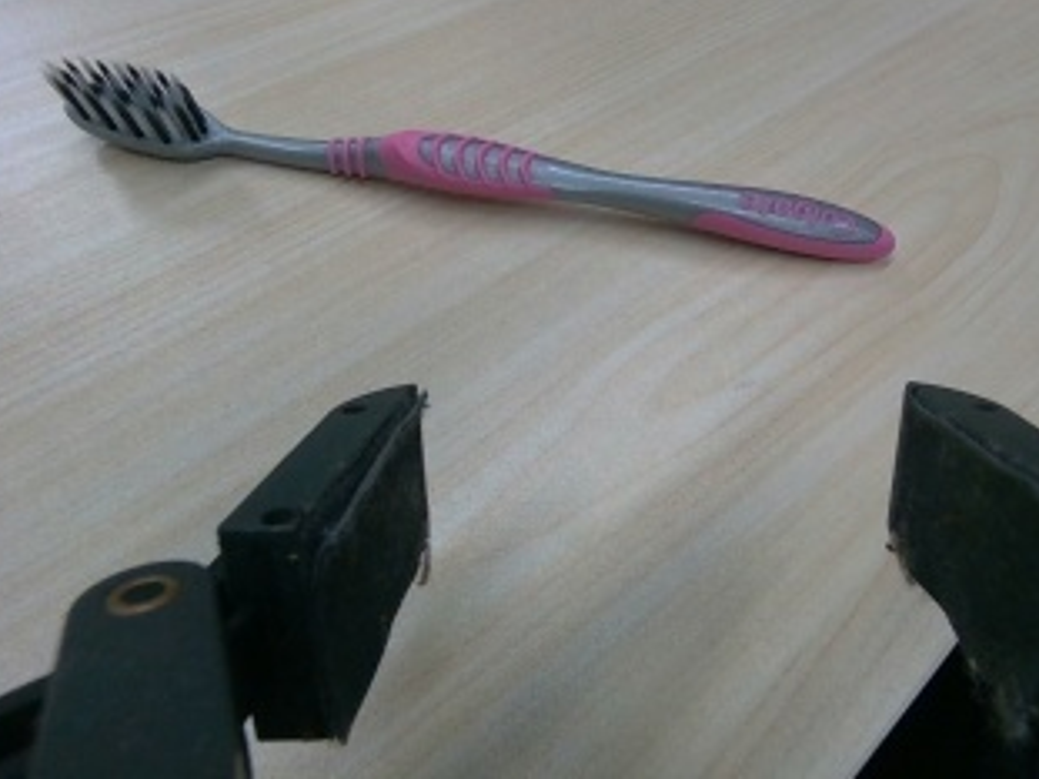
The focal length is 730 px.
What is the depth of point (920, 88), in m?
0.21
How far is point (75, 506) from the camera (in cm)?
11.8
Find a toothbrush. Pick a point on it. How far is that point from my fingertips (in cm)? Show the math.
Where the fingertips would meet: pixel (666, 426), depth ≈ 11.4 cm
Toothbrush: pixel (536, 175), depth ≈ 15.9 cm
Forward = object depth − fingertip depth = 15.9 − 11.4 = 4.5 cm
Right of the fingertips ≈ -2.5 cm
Down from the fingertips ≈ -5.2 cm
Distance = √(forward² + right² + down²) = √(4.5² + (-2.5)² + (-5.2)²) = 7.3 cm
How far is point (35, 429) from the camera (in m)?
0.12
